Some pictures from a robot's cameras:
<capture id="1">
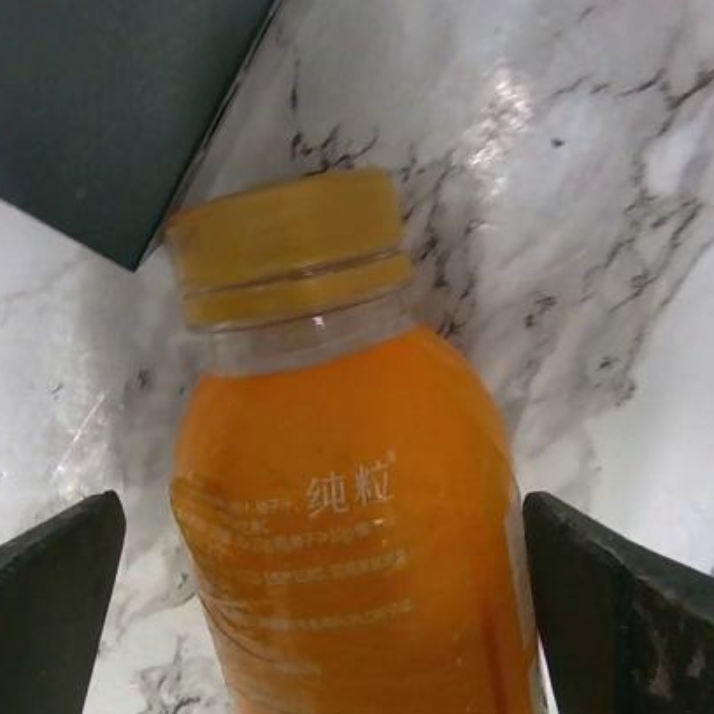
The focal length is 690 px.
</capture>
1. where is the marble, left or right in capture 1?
right
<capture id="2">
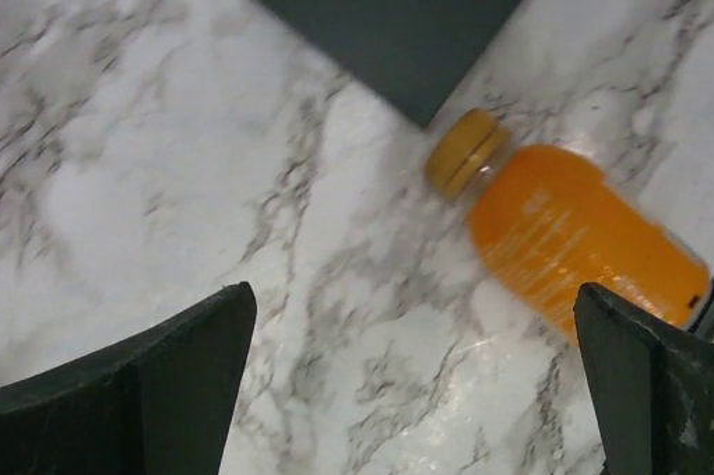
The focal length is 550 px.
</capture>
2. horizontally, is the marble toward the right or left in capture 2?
left
